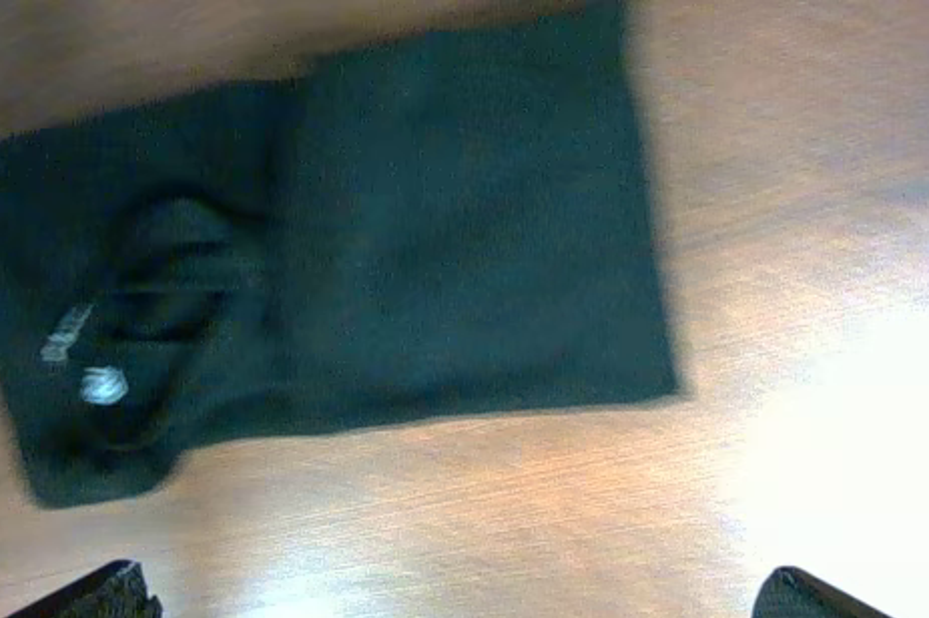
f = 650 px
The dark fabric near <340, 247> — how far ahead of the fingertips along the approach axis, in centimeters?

The gripper's remaining advance to be level with the dark fabric near <340, 247> is 19.3 cm.

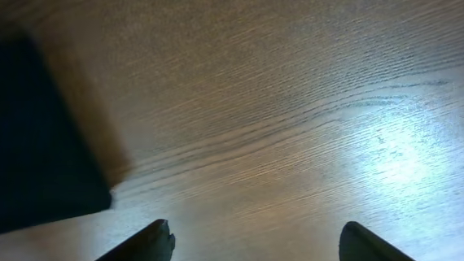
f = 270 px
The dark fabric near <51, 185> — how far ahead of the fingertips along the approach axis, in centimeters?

The gripper's remaining advance to be level with the dark fabric near <51, 185> is 15.0 cm.

